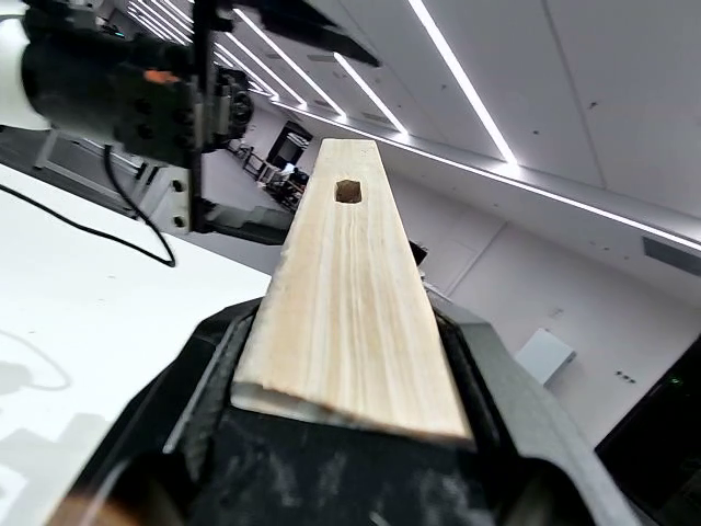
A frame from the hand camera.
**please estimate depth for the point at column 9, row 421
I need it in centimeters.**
23 centimeters

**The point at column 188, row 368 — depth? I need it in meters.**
0.06 meters

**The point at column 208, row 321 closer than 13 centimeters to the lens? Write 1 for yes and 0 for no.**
1

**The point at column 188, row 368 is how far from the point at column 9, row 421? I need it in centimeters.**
28 centimeters

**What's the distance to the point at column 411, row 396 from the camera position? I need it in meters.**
0.06 meters

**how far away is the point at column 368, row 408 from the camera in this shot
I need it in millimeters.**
60 millimeters

